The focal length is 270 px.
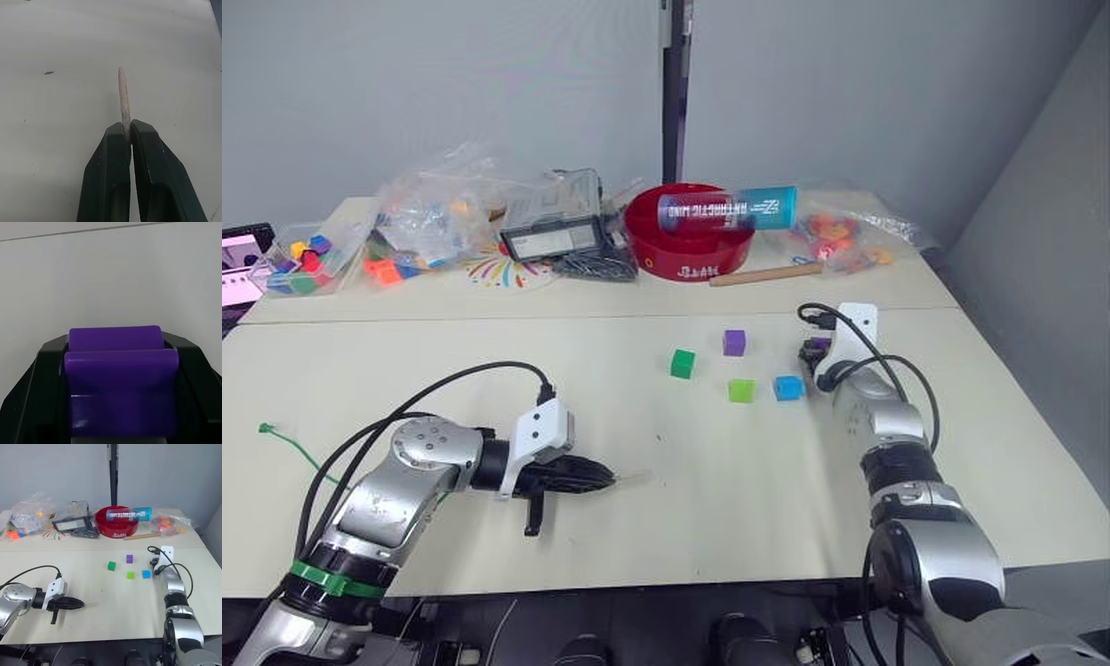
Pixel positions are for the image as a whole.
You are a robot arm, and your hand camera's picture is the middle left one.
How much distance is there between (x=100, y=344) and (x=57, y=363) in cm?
1.5

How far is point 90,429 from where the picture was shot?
70 millimetres

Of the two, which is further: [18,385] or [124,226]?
[124,226]

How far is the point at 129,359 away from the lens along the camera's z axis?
0.069 m

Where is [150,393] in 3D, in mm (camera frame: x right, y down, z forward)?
(10, 16, 74)

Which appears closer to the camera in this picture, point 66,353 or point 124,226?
point 66,353

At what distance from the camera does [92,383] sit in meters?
0.071

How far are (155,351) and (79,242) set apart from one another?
95mm

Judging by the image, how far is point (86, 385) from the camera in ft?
0.233

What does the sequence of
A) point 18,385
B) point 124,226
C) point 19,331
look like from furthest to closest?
point 124,226 > point 19,331 > point 18,385

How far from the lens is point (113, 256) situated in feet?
0.452

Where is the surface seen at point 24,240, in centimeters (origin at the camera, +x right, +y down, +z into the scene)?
(-4.8, -5.2, 14.2)

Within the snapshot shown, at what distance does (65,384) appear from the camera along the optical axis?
0.068 metres

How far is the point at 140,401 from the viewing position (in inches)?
2.88

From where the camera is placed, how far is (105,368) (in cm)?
6.9

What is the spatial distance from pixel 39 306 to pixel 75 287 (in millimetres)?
19

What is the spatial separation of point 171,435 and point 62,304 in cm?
7.3
